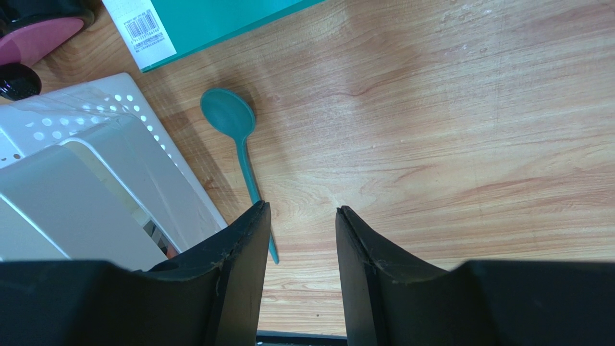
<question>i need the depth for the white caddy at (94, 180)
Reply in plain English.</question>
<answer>The camera is separated from the white caddy at (94, 180) by 168 mm.</answer>
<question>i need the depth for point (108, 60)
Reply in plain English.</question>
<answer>The camera is separated from point (108, 60) by 254 mm.</answer>
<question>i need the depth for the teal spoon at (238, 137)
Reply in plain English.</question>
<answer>The camera is separated from the teal spoon at (238, 137) by 243 mm.</answer>
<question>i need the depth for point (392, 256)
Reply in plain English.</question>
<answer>The camera is separated from point (392, 256) by 83 mm.</answer>
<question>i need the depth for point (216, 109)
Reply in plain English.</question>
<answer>The camera is separated from point (216, 109) by 228 mm.</answer>
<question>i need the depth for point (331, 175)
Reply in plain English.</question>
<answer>The camera is separated from point (331, 175) by 239 mm.</answer>
